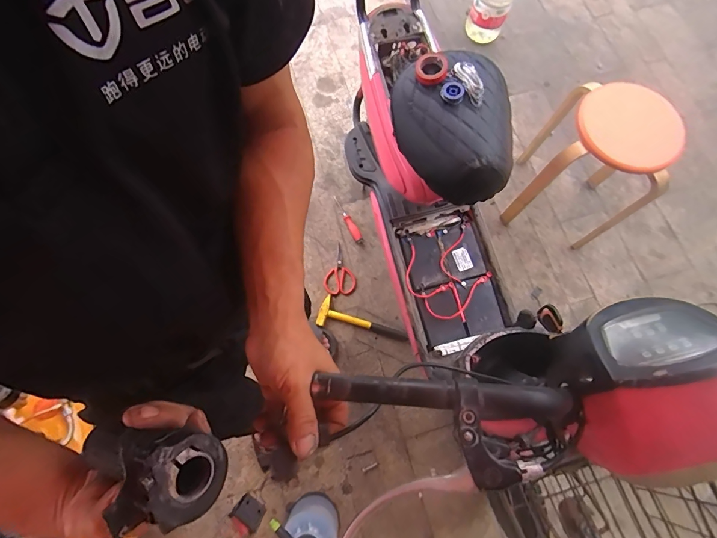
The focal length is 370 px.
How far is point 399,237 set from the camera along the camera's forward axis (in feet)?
3.396

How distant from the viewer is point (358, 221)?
136.6cm

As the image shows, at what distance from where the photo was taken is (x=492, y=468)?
0.269m

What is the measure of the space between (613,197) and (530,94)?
549mm

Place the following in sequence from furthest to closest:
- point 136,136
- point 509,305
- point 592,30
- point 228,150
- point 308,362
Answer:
point 592,30 > point 509,305 > point 308,362 > point 228,150 > point 136,136

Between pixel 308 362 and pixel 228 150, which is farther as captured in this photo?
pixel 308 362

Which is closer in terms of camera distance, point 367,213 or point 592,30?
point 367,213

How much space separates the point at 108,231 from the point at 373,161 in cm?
94.7

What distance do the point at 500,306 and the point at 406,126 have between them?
1.857 feet

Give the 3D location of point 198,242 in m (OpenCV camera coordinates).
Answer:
(-0.125, -0.020, 0.291)

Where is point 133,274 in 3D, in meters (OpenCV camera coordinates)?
(-0.146, 0.003, 0.243)

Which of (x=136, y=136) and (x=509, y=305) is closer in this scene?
(x=136, y=136)

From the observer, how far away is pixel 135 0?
0.168 meters

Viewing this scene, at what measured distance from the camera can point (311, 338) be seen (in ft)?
1.082

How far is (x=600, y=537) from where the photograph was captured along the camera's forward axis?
64.1 cm

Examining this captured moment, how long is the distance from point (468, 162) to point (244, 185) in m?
0.429

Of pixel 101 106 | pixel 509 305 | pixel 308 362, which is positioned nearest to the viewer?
pixel 101 106

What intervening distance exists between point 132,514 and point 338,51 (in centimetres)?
170.7

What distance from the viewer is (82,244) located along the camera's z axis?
0.205 metres

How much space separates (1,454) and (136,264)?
187 mm

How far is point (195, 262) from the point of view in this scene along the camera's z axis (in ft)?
0.964

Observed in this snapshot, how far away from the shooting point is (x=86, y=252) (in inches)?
8.23

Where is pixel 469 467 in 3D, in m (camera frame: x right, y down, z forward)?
(0.080, 0.143, 0.270)
